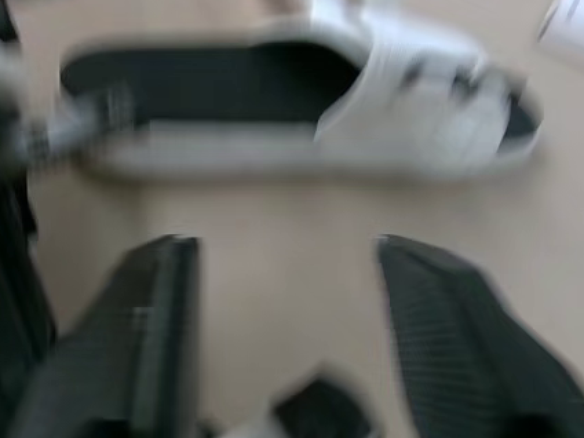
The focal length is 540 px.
[request] I wonder if pixel [252, 65] is further away from the camera than pixel [0, 164]. Return a boolean.
[reply] true
[request] Camera distance of pixel [296, 128]?
[reply] 22.0 cm
[request] How far does pixel [576, 43] lie from the point of view of this shot?
[reply] 42.3 cm
[request] quick q: pixel [474, 146] under 50 cm from the cam? Return a boolean.
[reply] true
[request] Can you estimate how far pixel [0, 164] is from pixel [176, 252]?
[reply] 7.6 cm
[request] Range to pixel [411, 393]?
[reply] 8.8 cm
[request] From where this photo was taken, how far away is pixel [176, 252]?
[reply] 8.0 cm
